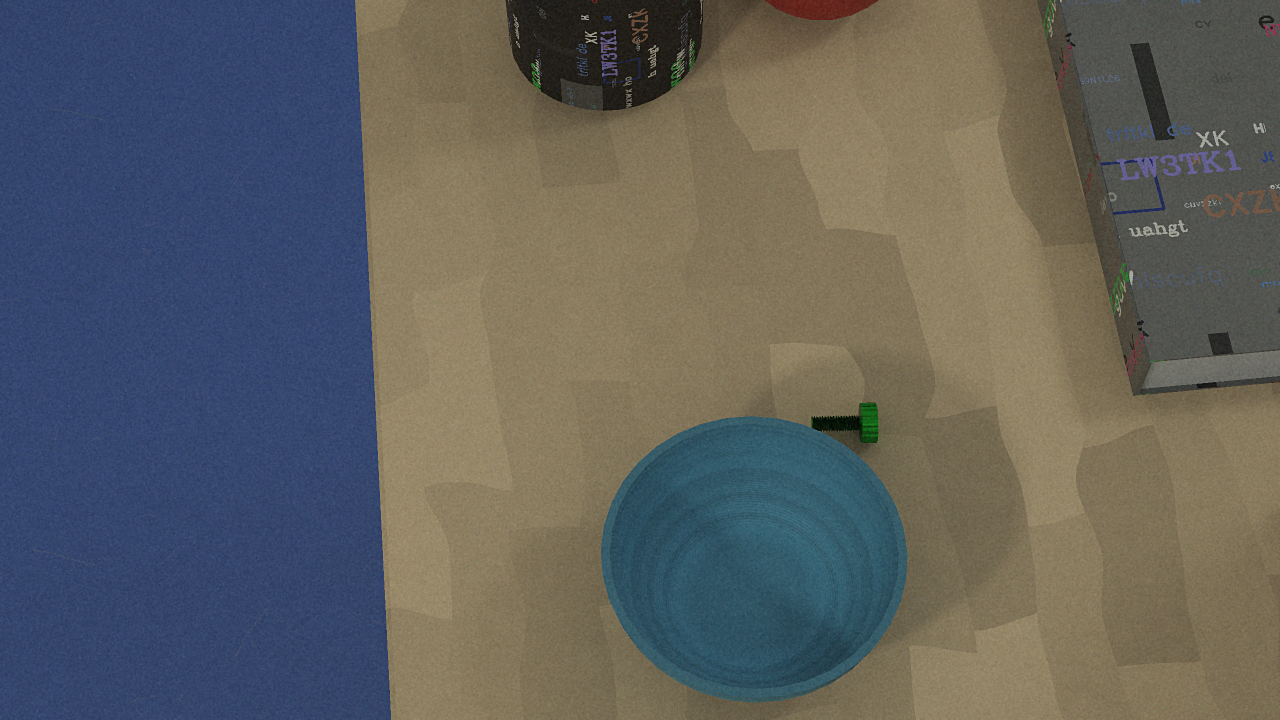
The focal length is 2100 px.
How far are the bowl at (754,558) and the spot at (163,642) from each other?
77.9 cm.

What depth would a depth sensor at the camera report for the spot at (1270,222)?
76.6 cm.

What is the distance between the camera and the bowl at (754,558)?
72.7 cm.

